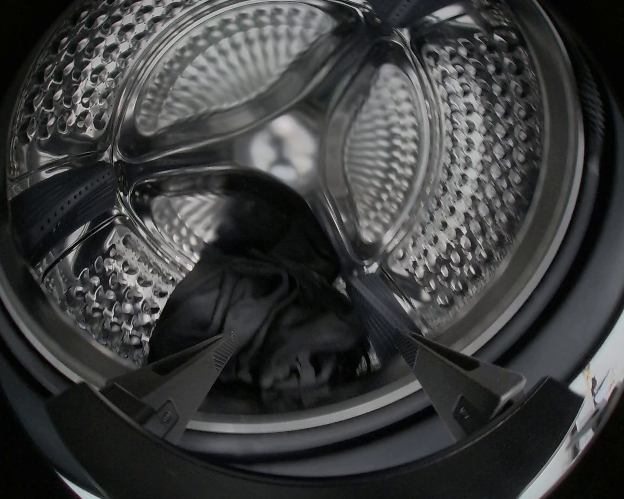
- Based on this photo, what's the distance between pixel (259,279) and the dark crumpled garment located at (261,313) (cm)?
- My estimate is 3.8 centimeters.
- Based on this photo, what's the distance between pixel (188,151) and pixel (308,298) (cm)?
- My estimate is 22.4 centimeters.
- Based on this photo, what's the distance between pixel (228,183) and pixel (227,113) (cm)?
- My estimate is 8.2 centimeters.
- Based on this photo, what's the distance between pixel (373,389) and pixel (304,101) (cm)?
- My estimate is 27.3 centimeters.
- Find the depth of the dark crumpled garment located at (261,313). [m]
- 0.149 meters from the camera.
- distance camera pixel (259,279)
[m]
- 0.174 meters or so.
